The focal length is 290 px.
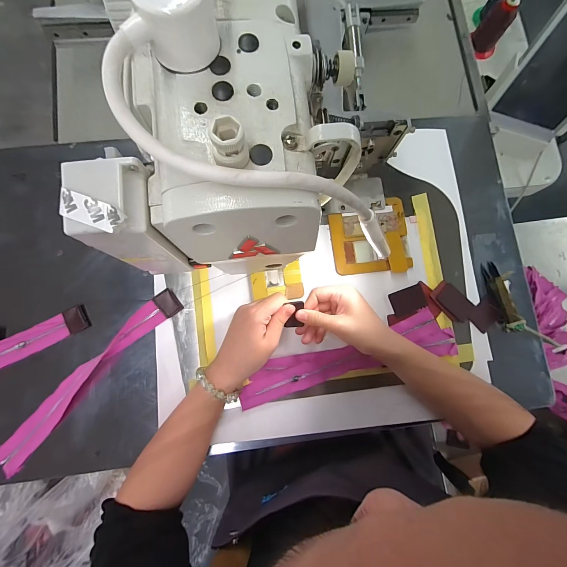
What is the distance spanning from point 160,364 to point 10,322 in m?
0.235

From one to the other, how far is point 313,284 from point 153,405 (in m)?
0.270

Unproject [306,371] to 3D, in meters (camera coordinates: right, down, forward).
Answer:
(0.032, 0.120, 0.396)

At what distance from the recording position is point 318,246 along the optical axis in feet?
1.387

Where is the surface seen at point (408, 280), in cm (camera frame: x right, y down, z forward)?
(18.1, -0.4, 42.2)

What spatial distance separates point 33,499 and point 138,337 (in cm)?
40.1

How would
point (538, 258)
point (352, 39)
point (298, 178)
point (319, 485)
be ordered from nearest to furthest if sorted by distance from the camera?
point (298, 178) → point (319, 485) → point (352, 39) → point (538, 258)

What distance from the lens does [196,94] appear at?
166mm

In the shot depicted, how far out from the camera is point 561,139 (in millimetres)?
1524

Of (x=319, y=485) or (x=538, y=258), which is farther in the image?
(x=538, y=258)

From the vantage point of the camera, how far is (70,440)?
372mm

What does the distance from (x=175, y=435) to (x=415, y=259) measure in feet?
1.271

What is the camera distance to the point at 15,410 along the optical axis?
377 millimetres

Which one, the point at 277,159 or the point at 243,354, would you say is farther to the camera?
the point at 243,354

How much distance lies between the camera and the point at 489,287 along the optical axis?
1.404 feet

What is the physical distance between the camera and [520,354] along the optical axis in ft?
1.354

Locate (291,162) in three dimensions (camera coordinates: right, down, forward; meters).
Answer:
(0.004, -0.069, 0.166)

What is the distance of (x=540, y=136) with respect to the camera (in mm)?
565

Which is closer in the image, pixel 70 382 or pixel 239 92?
pixel 239 92

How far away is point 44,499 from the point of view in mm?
491

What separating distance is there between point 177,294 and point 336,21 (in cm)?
41.2

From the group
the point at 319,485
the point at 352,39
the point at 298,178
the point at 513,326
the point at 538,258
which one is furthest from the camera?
the point at 538,258

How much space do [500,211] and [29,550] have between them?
926 mm
